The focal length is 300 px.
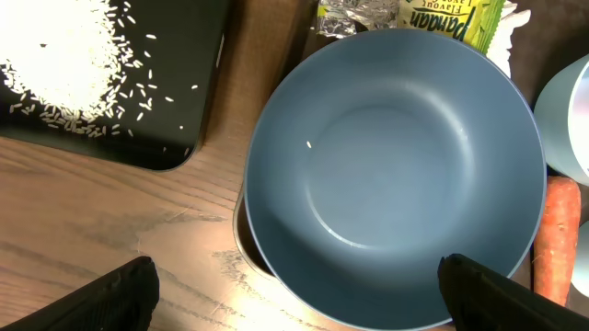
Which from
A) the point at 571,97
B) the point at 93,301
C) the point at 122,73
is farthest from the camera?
the point at 122,73

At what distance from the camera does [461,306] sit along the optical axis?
8.2 centimetres

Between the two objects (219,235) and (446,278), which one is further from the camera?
(219,235)

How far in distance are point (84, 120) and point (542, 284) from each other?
0.388m

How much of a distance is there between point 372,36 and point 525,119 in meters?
0.117

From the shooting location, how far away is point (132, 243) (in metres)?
0.242

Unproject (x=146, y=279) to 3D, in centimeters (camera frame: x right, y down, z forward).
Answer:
(-4.8, 3.6, 9.5)

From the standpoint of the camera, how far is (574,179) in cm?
22.2

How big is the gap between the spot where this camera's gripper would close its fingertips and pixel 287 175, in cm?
13.9

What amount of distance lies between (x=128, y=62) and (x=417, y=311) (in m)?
0.284

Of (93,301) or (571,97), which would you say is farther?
(571,97)

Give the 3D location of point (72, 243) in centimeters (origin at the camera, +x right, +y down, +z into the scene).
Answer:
(-18.3, 6.3, 24.0)

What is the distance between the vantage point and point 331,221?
0.243m

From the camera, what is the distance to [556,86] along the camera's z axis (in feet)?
0.719

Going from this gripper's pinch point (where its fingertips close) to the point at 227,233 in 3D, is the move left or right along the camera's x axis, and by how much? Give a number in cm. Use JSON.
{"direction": "left", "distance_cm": 5.5}

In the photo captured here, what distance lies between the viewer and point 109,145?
232mm

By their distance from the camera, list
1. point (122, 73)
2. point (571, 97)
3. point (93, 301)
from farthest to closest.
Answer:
point (122, 73) → point (571, 97) → point (93, 301)

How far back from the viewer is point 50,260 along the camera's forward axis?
24.1 cm

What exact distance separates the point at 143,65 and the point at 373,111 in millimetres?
185

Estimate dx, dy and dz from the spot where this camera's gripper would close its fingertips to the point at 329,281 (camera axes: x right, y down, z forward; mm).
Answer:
(25, 52, 125)

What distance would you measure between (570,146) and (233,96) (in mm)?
243

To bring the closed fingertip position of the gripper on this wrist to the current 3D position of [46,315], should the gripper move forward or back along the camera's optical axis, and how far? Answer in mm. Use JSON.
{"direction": "back", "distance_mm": 34}

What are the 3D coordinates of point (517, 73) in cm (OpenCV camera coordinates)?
(18.2, -7.7, 24.4)

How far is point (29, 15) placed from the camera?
0.227 m

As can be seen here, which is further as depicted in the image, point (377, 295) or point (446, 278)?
point (377, 295)

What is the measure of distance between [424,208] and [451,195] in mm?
24

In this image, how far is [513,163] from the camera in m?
0.212
